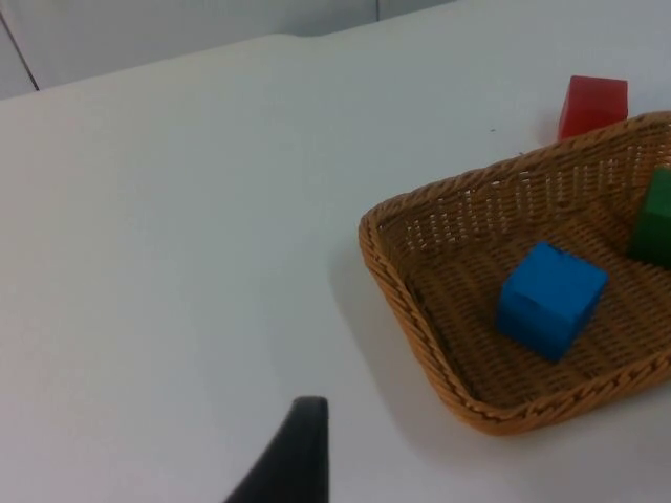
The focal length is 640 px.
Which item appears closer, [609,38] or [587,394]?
[587,394]

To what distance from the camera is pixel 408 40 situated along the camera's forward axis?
0.728 metres

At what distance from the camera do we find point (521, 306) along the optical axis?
1.378 ft

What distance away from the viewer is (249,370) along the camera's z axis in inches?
18.11

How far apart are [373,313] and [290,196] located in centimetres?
15.0

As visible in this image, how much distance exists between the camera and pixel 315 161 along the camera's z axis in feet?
1.979

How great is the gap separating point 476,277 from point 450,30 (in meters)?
0.369

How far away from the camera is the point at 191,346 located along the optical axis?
0.477m

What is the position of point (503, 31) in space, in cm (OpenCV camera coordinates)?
(18.4, -26.1, 72.7)

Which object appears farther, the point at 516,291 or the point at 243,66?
the point at 243,66

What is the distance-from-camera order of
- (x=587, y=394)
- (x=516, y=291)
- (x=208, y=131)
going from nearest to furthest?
(x=587, y=394) < (x=516, y=291) < (x=208, y=131)

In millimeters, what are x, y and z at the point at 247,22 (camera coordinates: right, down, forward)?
(-104, -274, 733)

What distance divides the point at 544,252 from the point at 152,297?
0.297 m

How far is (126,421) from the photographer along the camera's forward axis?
44.0 cm

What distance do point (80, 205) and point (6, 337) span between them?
14.3cm

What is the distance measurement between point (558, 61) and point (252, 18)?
1.110 ft

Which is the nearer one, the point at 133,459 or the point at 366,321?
the point at 133,459

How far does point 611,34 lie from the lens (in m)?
0.710

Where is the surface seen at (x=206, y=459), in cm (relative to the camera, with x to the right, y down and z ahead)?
(-8.6, 12.7, 41.8)

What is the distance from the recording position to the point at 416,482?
40.0cm

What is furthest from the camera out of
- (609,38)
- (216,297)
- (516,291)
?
(609,38)

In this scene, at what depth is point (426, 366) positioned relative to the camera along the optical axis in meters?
0.385

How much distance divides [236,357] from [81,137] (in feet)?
1.060
